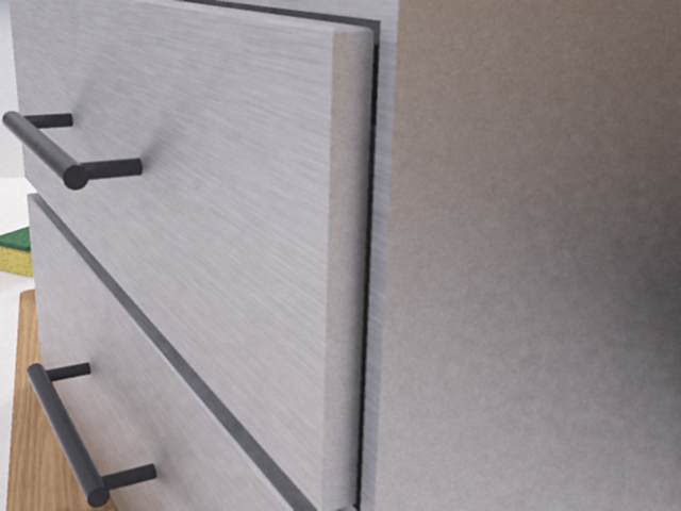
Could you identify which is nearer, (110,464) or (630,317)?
(630,317)

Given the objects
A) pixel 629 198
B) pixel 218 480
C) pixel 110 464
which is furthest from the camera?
pixel 110 464

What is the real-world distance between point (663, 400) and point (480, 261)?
0.111 meters

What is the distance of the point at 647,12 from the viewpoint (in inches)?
9.85

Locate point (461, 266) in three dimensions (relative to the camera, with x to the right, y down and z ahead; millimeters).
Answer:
(34, 3, 243)

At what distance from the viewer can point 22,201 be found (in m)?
1.195

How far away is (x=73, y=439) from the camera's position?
0.443 metres

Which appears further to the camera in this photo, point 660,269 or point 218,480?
point 218,480

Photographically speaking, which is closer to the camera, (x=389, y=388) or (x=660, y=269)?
(x=389, y=388)

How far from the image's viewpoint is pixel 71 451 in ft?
1.423

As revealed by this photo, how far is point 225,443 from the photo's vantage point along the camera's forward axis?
0.328 meters

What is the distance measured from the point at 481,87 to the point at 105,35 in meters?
0.231

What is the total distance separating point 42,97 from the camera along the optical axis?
0.549 metres

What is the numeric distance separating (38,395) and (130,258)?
13.4cm

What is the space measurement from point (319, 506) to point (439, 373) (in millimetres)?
55

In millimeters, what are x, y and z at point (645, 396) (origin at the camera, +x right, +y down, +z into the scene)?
(107, 50, 303)

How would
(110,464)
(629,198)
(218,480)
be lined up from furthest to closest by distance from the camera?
(110,464)
(218,480)
(629,198)

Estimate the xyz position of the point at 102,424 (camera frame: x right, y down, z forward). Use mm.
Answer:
(-144, 102, 520)

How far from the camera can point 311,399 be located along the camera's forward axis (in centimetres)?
25.5

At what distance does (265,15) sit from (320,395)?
115 millimetres

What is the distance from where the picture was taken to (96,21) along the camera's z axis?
410mm

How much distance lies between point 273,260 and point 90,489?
20.0 centimetres

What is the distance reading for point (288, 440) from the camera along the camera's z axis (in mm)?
274
